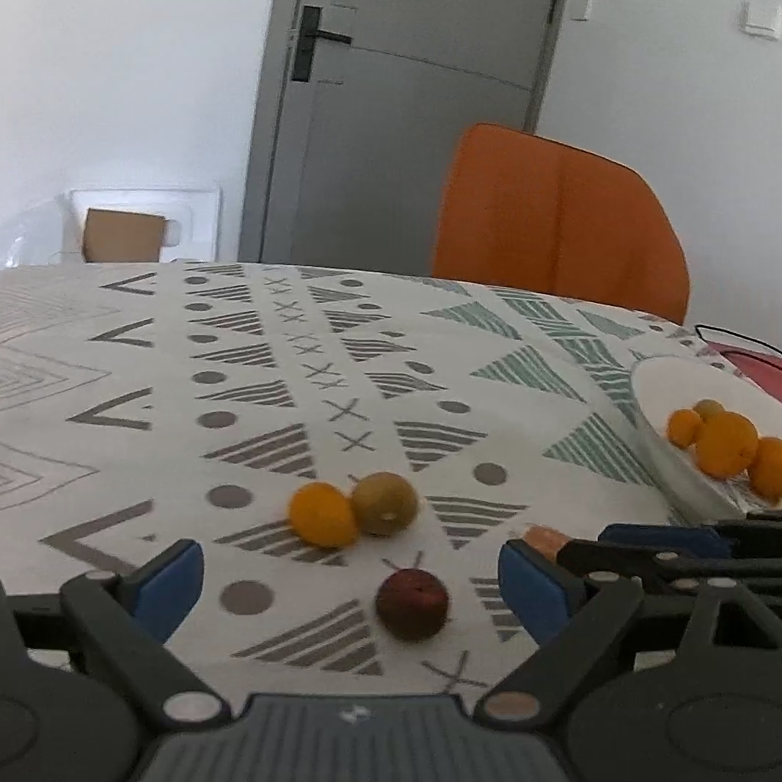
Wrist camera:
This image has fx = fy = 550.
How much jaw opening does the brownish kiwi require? approximately 26 millimeters
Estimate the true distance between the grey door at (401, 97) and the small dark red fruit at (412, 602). approximately 1599 millimeters
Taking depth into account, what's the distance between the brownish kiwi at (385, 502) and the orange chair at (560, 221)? approximately 710 millimeters
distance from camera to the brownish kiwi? approximately 207 millimeters
